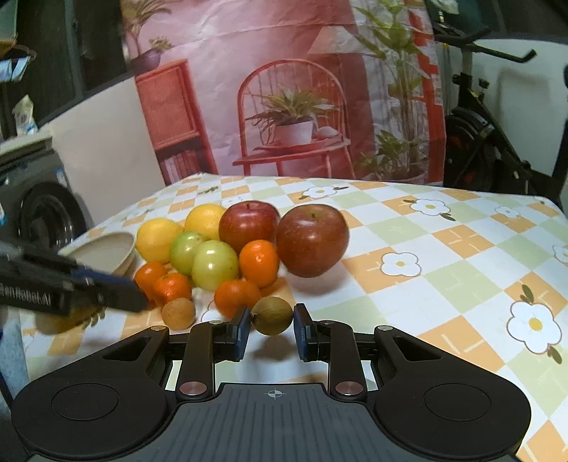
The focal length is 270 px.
estimated width of the small brown fruit @ (271, 316) (centimetres)	2
depth of the washing machine @ (46, 213) (centimetres)	96
distance the checked tablecloth @ (443, 248) to the small brown fruit @ (271, 316) (centimetres)	20
the small brown fruit @ (271, 316) camera range (centimetres)	14
